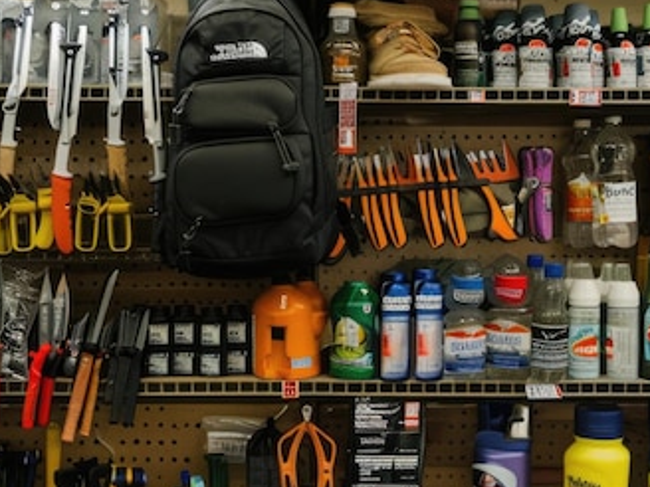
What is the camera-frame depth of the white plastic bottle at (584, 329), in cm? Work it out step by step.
Edges: (584, 278), (584, 379)
Real span across the view: about 26.8 cm
Span in the image = 379 - 278 = 101 px
Focal length: about 840 px
Distance = focal length * real span / span in the image = 840 * 26.8 / 101 = 222.9 cm
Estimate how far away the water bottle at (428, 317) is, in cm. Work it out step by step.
Edges: (429, 268), (428, 380)
Real span across the view: about 29.3 cm
Span in the image = sqrt((429 - 428)^2 + (380 - 268)^2) = 112 px
Distance = focal length * real span / span in the image = 840 * 29.3 / 112 = 219.8 cm
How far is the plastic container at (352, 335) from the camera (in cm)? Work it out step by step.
Edges: (355, 279), (352, 379)
Real span across the view: about 26.6 cm
Span in the image = sqrt((355 - 352)^2 + (379 - 279)^2) = 100 px
Distance = focal length * real span / span in the image = 840 * 26.6 / 100 = 223.4 cm
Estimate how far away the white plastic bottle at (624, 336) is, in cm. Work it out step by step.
Edges: (621, 279), (621, 381)
Real span across the view: about 27.0 cm
Span in the image = 381 - 279 = 102 px
Distance = focal length * real span / span in the image = 840 * 27.0 / 102 = 222.4 cm
